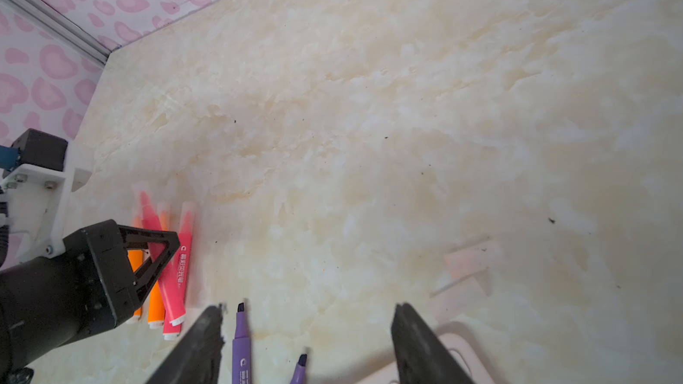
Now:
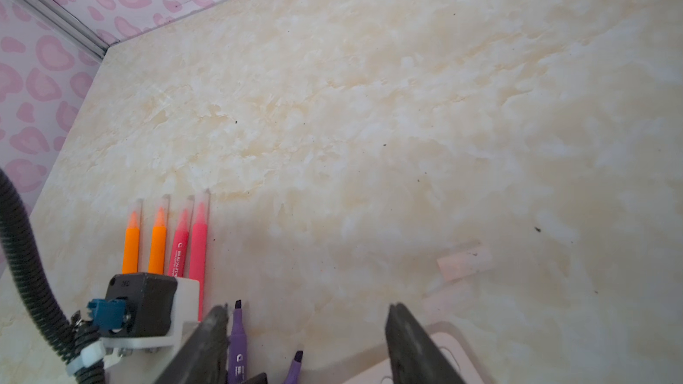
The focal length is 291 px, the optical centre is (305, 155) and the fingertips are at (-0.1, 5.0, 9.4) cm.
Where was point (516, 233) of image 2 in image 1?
[528, 226]
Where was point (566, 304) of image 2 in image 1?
[585, 300]
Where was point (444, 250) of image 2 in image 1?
[451, 245]
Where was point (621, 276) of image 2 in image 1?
[645, 268]
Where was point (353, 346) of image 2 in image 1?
[358, 349]
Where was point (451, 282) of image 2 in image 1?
[459, 279]
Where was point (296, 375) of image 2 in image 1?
[300, 380]
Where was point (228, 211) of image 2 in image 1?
[229, 212]
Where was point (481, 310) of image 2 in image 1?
[492, 309]
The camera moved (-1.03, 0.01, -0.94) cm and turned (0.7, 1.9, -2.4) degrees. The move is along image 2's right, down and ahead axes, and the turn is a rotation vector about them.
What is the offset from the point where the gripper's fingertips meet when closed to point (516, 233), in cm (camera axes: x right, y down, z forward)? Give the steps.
Same point in image 1: (528, 226)
Lens distortion: small
Corrected for the turn = (528, 226) rotated by (-0.7, -1.9, 2.4) degrees = (511, 237)
Shift in x = 511 − 516 = -5 px, too small to triangulate
Estimated depth ≈ 21.3 cm
Right of the camera ≈ 15.4 cm
Down from the camera ≈ 5.4 cm
From the fingertips = (right, down, depth) − fingertips = (15.4, 5.4, 21.3) − (-0.1, 5.0, 9.4) = (15.5, 0.4, 11.9) cm
Would closing now pinch that exact spot? no
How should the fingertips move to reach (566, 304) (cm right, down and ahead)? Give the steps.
Same point in image 1: (585, 300)
Lens distortion: small
Corrected for the turn = (585, 300) rotated by (-0.7, -1.9, 2.4) degrees = (563, 311)
Shift in y = 311 − 304 = 7 px, too small to triangulate
Estimated depth ≈ 18.7 cm
Right of the camera ≈ 16.8 cm
Down from the camera ≈ 8.9 cm
From the fingertips = (right, down, depth) − fingertips = (16.8, 8.9, 18.7) − (-0.1, 5.0, 9.4) = (16.9, 3.9, 9.3) cm
Would closing now pinch that exact spot? no
